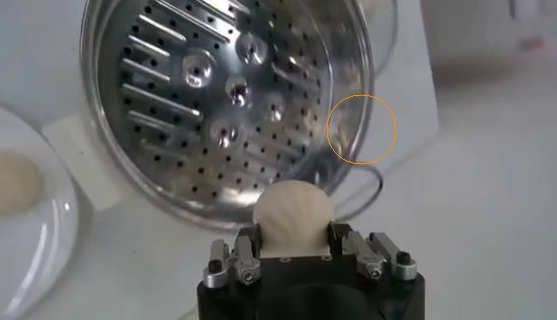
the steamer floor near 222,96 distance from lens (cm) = 33.6
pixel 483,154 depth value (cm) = 64.3
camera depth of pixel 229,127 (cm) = 34.6
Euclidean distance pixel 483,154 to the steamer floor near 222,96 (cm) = 61.3
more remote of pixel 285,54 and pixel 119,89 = pixel 285,54
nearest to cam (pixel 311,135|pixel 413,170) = pixel 311,135
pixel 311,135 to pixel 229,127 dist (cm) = 12.0
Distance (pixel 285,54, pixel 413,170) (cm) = 46.3
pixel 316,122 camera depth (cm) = 40.5
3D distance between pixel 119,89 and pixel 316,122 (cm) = 24.4
